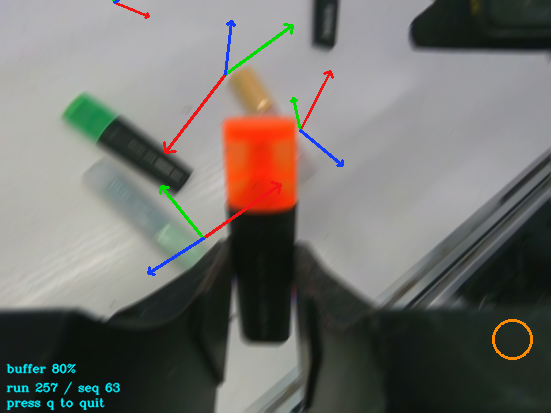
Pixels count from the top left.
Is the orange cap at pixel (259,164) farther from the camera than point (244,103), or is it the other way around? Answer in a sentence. Point (244,103) is farther.
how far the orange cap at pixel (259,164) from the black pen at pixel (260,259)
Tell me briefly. 0.038 m
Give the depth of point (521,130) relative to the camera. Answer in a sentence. Point (521,130) sits about 0.413 m away.
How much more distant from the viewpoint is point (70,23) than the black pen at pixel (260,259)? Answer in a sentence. It's 0.147 m deeper.
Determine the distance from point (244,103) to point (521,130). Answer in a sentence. It comes to 0.349 m.
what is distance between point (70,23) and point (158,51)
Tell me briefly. About 0.071 m apart.
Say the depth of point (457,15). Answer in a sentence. I'd estimate 0.157 m.
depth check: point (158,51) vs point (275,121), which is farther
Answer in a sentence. I think point (158,51).
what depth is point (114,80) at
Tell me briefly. About 0.282 m.
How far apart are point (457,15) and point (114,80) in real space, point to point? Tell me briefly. Around 0.256 m.
